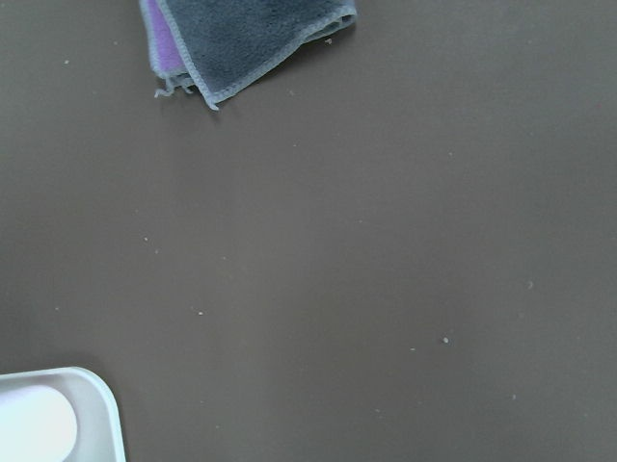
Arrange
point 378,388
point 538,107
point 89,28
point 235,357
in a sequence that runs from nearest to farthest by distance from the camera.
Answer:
point 538,107 < point 378,388 < point 235,357 < point 89,28

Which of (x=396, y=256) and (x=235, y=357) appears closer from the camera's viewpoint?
(x=396, y=256)

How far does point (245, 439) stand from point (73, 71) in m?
0.27

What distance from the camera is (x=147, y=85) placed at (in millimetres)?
296

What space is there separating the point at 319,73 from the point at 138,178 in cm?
13.8

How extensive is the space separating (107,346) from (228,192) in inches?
5.42

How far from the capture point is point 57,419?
0.32 metres

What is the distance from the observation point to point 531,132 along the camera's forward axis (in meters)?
0.24

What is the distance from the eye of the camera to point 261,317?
27.9 cm

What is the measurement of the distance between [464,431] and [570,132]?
0.17m

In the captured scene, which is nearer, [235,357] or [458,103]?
[458,103]

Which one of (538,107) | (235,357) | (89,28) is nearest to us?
(538,107)

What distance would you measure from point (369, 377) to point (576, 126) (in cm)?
17.9

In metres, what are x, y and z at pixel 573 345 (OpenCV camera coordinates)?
(0.140, 0.062, 0.237)

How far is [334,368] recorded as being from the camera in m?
0.27

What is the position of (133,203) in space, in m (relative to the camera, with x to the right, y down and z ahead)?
(-0.118, -0.017, 0.299)

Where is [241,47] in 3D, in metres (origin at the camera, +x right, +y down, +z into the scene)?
(-0.041, -0.110, 0.270)

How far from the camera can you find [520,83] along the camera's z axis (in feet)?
0.79

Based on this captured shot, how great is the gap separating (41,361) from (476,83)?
34.2 cm

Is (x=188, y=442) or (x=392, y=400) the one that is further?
(x=188, y=442)

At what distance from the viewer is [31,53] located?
31.9 cm

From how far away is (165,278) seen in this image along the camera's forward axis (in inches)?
11.59

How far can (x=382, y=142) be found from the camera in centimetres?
26.0
